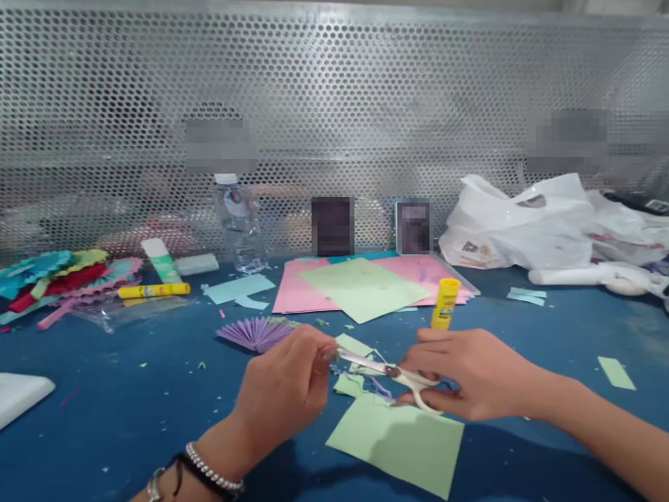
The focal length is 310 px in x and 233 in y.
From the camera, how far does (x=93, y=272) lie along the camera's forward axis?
550 millimetres

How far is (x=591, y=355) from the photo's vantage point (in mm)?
334

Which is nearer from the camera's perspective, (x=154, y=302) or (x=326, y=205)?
(x=154, y=302)

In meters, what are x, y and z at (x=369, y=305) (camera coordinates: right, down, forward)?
(0.055, 0.112, 0.462)

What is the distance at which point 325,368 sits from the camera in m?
0.216

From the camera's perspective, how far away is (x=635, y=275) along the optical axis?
0.498 m

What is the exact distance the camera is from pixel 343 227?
0.645m

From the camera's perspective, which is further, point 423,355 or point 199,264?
point 199,264

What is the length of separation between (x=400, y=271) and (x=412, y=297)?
115 millimetres

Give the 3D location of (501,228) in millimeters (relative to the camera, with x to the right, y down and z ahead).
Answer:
(280, -49, 499)

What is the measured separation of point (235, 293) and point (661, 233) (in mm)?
778

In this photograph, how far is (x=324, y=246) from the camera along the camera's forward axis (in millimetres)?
655

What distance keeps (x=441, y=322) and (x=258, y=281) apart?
1.122 feet

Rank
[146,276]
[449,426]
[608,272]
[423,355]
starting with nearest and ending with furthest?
[423,355], [449,426], [608,272], [146,276]

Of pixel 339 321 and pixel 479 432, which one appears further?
pixel 339 321

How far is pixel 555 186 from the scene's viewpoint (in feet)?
1.586

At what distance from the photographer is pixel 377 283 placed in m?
0.532

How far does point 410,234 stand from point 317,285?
0.247 m

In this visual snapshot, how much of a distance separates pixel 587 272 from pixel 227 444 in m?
0.609

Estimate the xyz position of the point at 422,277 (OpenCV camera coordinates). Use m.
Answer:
(0.162, 0.065, 0.545)

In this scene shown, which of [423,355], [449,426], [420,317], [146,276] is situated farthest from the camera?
[146,276]

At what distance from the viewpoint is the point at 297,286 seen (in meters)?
0.541

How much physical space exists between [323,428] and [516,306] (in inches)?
14.35
